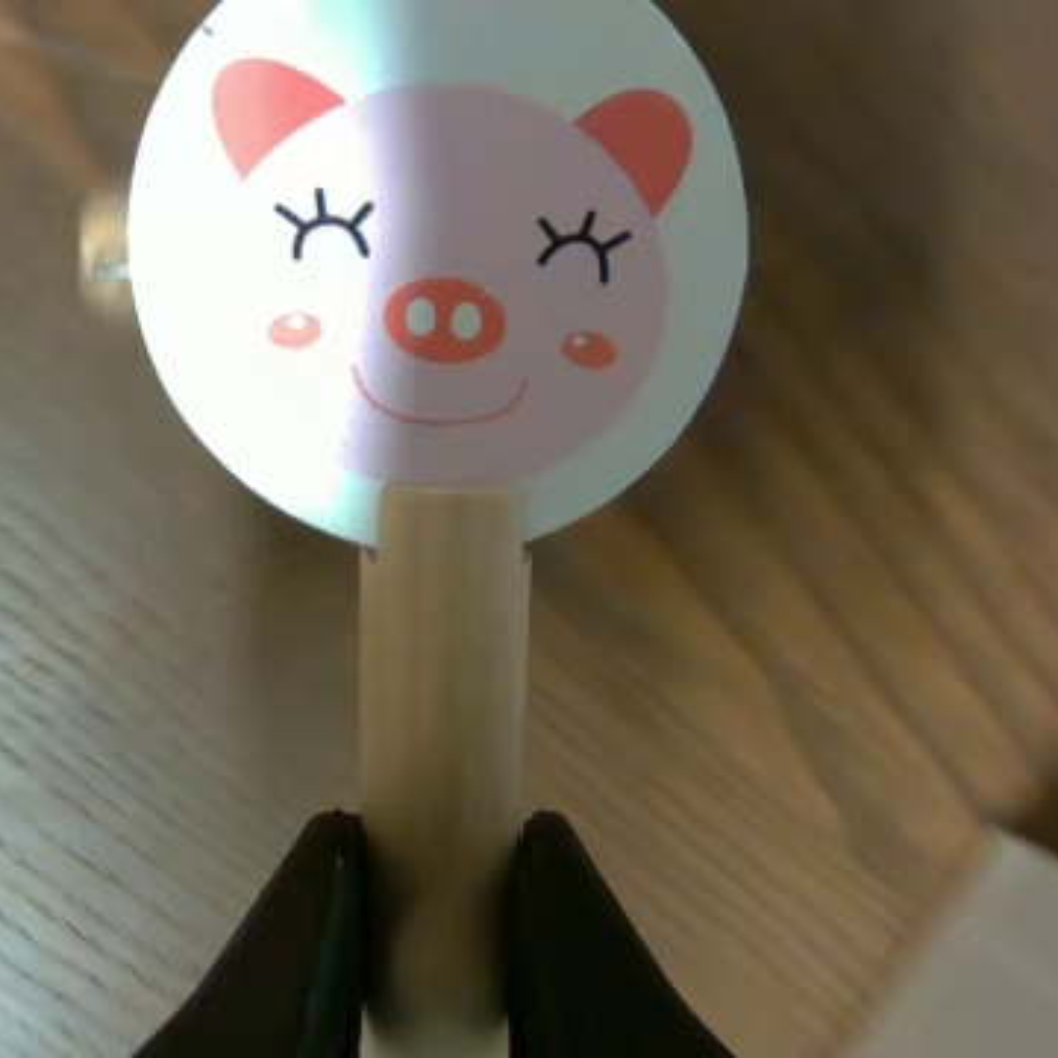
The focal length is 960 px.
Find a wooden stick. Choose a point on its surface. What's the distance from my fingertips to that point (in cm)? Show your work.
Where the fingertips would meet: at (413, 868), depth: about 9.5 cm
Wooden stick: at (445, 571), depth: about 8.3 cm
Ahead = object depth - fingertip depth = 8.3 - 9.5 = -1.2 cm
Right of the fingertips: about 0.3 cm
Down from the fingertips: about -3.0 cm
Distance = sqrt(ahead^2 + right^2 + down^2) = sqrt((-1.2)^2 + 0.3^2 + (-3.0)^2) = 3.2 cm
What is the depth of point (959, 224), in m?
0.159
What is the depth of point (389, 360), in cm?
8.6
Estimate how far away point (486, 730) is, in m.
0.083
